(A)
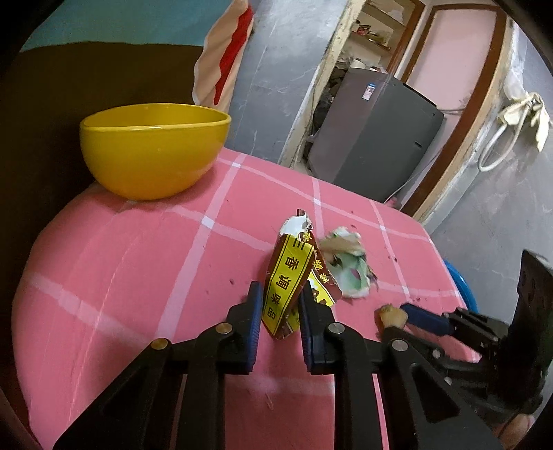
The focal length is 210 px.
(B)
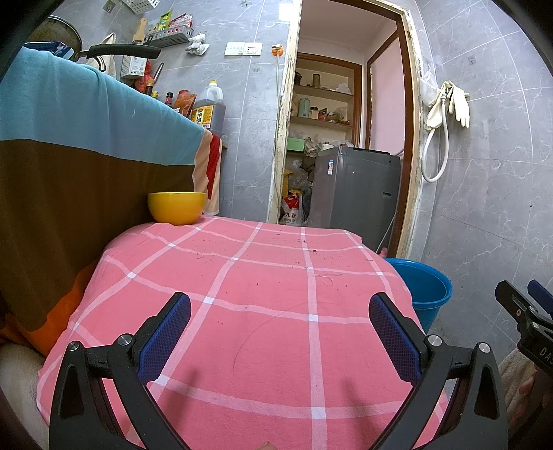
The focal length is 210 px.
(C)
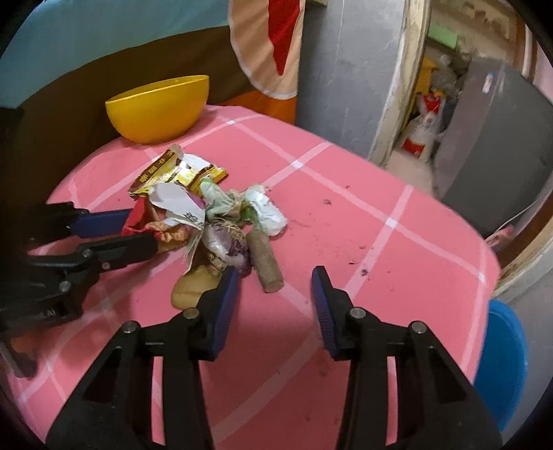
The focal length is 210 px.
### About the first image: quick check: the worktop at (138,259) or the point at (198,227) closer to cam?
worktop at (138,259)

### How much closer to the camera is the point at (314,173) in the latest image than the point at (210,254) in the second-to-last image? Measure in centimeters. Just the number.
10.1

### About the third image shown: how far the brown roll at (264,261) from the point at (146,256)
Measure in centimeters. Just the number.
7.5

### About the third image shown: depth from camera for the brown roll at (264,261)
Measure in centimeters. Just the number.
12.5

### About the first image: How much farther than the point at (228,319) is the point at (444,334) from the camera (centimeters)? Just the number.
4.3

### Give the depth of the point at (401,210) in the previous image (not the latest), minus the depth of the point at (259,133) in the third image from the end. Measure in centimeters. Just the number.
41.1

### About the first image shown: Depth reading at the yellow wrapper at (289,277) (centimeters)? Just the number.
11.2

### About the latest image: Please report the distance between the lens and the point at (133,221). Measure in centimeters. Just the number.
12.2

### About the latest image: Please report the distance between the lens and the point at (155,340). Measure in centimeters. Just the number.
6.3

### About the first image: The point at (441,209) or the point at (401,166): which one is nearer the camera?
point at (441,209)

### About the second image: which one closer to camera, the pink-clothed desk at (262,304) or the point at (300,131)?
pink-clothed desk at (262,304)

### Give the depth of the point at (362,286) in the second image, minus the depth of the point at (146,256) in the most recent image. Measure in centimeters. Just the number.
13.3

